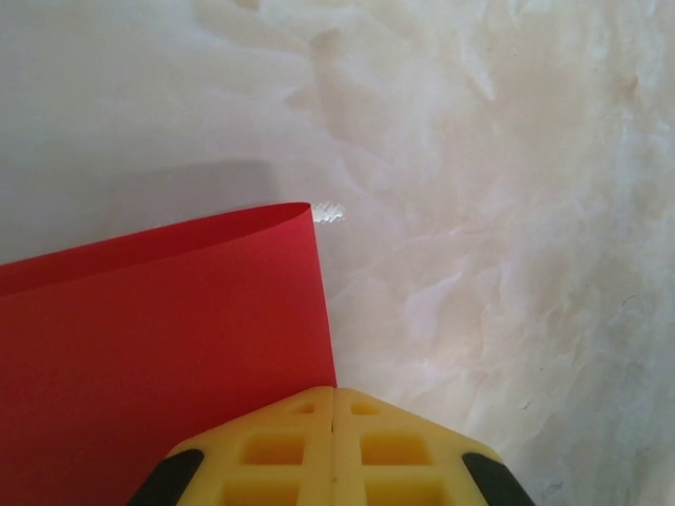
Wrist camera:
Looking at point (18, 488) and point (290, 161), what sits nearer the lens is point (18, 488).
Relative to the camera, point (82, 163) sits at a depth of 0.06 meters.
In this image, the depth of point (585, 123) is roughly 0.14 meters.
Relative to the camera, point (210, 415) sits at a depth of 0.08 meters.
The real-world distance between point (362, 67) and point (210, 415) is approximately 0.08 meters.
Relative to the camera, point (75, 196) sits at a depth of 0.06 meters.
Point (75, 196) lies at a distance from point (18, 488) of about 0.04 meters.
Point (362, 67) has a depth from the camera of 0.09 meters.
